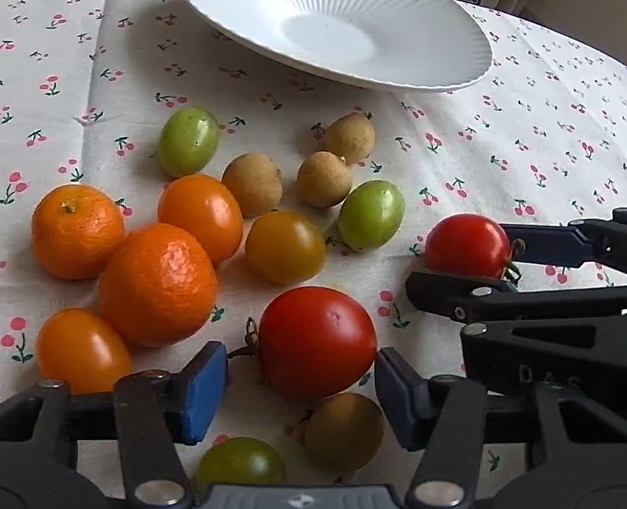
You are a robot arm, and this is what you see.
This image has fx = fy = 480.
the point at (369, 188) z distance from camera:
205 mm.
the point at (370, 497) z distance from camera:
61 mm.
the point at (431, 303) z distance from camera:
192 mm.
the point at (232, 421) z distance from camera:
157 mm.
